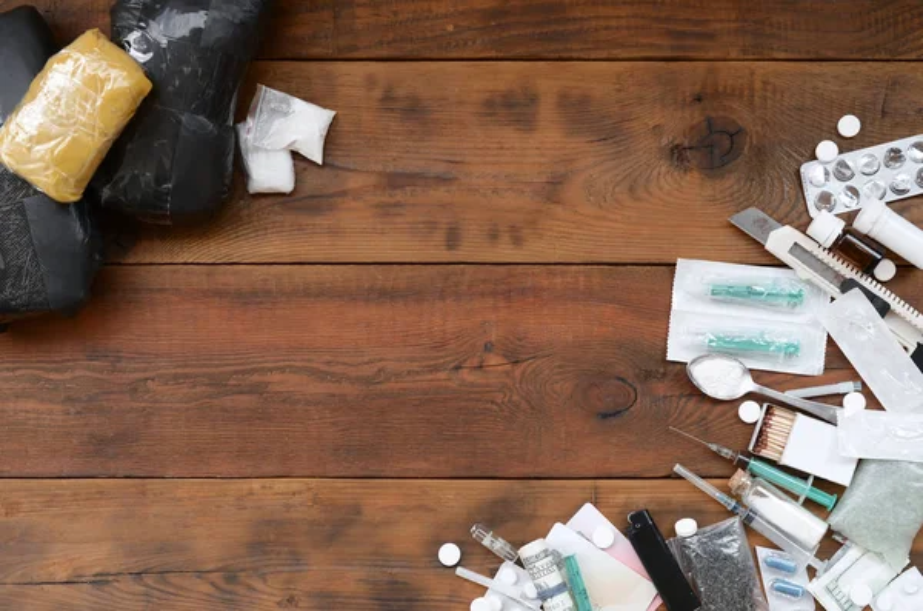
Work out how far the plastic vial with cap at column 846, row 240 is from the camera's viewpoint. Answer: The depth is 0.91 m.
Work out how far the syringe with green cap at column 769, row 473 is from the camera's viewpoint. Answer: The depth is 0.92 m.
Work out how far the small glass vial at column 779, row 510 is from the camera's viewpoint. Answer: The depth is 0.91 m.
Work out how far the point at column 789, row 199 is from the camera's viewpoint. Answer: The depth is 0.93 m.
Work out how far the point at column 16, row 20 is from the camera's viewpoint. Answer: The depth is 0.88 m.
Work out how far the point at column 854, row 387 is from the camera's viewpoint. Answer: The depth is 0.92 m.
